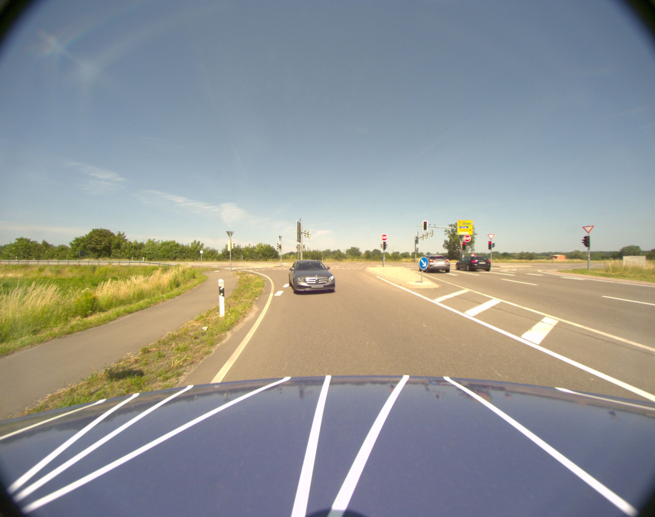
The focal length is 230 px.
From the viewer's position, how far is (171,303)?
10385mm

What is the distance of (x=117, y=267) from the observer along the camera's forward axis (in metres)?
34.4

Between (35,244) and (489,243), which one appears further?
(35,244)

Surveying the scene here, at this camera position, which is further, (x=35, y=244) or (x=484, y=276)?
(x=35, y=244)

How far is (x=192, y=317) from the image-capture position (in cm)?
757

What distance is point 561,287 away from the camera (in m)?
10.6

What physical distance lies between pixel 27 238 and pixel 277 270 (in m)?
91.6

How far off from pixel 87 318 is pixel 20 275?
1747 inches

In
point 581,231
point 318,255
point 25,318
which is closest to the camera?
point 25,318

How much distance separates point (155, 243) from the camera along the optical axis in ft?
206

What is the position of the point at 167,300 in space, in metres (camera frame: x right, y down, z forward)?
(-7.38, 1.81, 10.51)

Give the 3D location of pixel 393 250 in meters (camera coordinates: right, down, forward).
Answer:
(16.14, -2.76, 57.29)

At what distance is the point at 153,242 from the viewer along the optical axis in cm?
6325

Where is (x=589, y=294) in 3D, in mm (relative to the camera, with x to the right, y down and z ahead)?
(9889, 1254, 8716)

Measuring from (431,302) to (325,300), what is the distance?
387 cm

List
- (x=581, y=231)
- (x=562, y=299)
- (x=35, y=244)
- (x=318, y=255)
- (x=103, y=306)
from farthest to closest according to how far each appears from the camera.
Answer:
(x=35, y=244)
(x=318, y=255)
(x=581, y=231)
(x=103, y=306)
(x=562, y=299)

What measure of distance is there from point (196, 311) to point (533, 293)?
43.4 ft

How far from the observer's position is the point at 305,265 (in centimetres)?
1169

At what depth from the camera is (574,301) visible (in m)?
7.44

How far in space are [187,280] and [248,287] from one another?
8.36 m

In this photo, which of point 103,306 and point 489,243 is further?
point 489,243

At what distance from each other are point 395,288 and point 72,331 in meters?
11.8

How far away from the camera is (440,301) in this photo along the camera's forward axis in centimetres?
808
